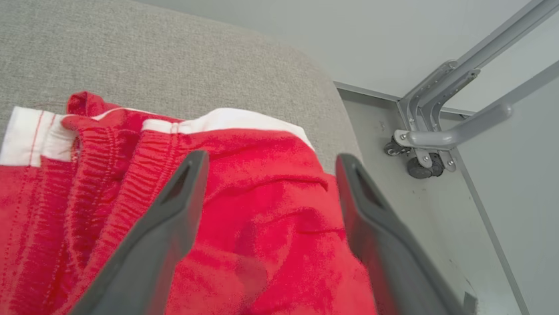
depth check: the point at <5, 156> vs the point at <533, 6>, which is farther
point at <533, 6>
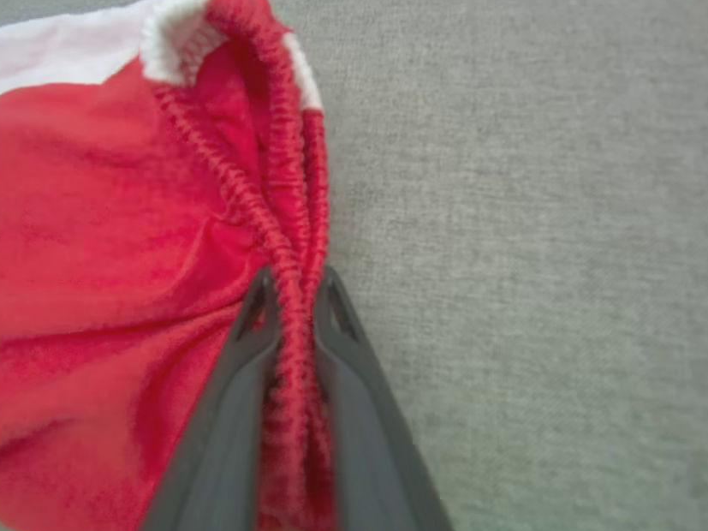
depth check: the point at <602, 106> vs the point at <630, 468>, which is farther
point at <602, 106>
